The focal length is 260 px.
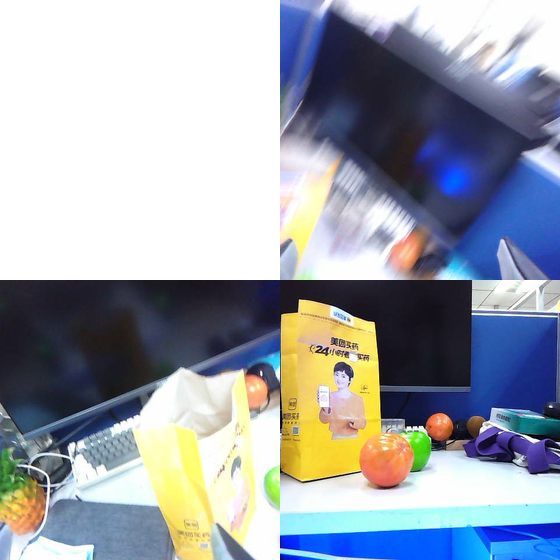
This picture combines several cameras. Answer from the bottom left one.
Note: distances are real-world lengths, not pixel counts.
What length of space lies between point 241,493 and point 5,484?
41.9cm

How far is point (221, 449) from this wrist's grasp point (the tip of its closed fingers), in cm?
23.0

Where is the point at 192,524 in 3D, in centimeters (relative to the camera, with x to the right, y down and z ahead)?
(7.1, 14.3, 36.3)

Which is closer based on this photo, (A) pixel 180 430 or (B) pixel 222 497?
(A) pixel 180 430

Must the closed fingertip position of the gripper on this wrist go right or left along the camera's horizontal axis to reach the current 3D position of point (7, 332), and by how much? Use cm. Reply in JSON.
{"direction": "left", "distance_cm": 20.4}

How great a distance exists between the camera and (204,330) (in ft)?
1.788

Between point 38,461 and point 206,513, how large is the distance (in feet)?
1.366

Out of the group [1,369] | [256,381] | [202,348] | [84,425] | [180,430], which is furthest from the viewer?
[84,425]

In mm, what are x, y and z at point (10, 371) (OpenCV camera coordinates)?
(-226, -84, 461)

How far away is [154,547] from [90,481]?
21.8 centimetres

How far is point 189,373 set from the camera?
0.373 meters

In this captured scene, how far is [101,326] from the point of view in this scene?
0.472 meters

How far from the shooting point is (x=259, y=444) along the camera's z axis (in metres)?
0.604

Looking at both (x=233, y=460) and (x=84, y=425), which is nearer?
(x=233, y=460)

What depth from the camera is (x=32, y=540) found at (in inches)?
19.69

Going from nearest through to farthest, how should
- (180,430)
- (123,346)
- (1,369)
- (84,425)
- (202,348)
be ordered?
(180,430) < (1,369) < (123,346) < (202,348) < (84,425)

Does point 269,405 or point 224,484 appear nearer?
point 224,484

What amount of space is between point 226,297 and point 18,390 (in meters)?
0.434

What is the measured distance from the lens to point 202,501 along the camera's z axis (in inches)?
12.78

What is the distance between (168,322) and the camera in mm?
510

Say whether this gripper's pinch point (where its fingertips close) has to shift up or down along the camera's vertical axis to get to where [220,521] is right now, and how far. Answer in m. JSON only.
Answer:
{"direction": "down", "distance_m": 0.089}

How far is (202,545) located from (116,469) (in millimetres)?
277

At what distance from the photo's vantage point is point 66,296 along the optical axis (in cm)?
42.8

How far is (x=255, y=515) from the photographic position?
47.8 cm

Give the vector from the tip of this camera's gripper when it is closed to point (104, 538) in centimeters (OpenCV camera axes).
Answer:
(-5.5, 18.0, 39.5)

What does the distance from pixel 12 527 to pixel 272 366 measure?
0.714m

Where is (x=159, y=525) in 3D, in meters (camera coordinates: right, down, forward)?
(0.035, 0.192, 0.481)
